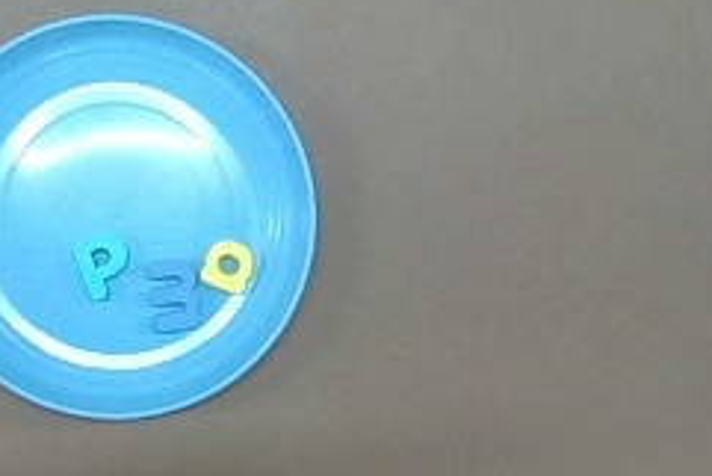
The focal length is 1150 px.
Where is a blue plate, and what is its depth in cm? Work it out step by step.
Position in the image: (31, 205)
Edge pixels: (113, 16), (113, 421)
Apparent span = 421 − 16 = 405 px
True span ≈ 19.8 cm
Depth = focal length × true span ÷ apparent span = 1150 × 19.8 ÷ 405 = 56.2 cm
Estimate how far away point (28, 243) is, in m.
0.578
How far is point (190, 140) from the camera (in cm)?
57.9
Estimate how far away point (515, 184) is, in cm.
59.8
